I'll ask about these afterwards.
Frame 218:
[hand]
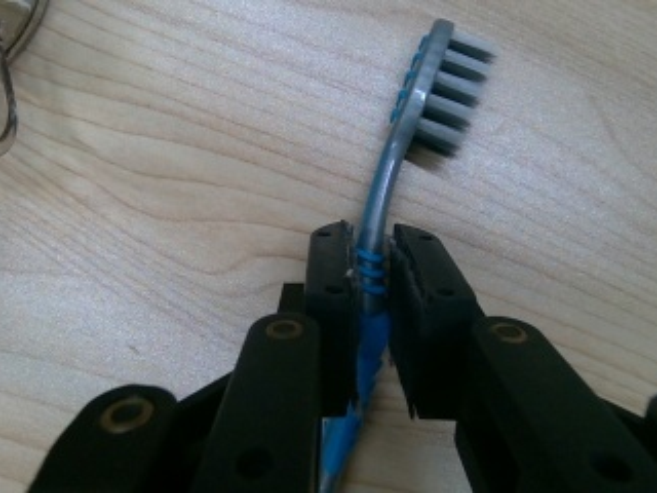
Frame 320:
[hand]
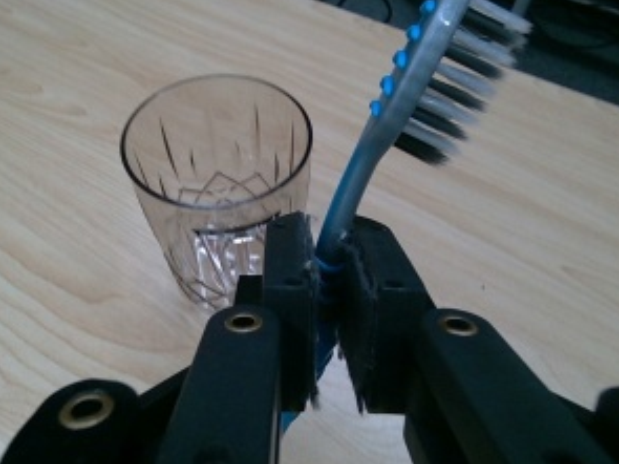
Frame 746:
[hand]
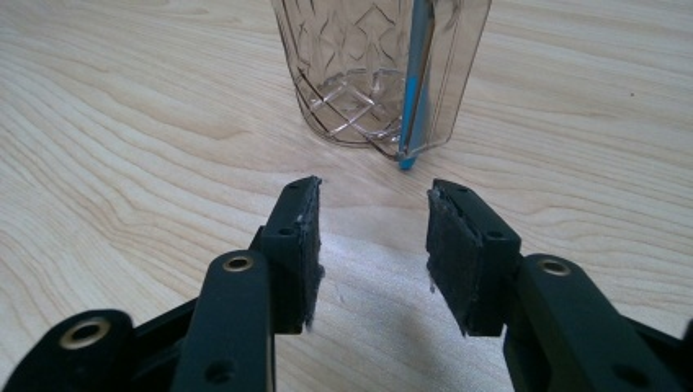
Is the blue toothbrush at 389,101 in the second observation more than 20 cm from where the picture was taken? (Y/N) N
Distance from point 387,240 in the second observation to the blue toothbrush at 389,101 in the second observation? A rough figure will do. approx. 3 cm
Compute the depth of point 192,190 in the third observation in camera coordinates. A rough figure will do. approx. 17 cm
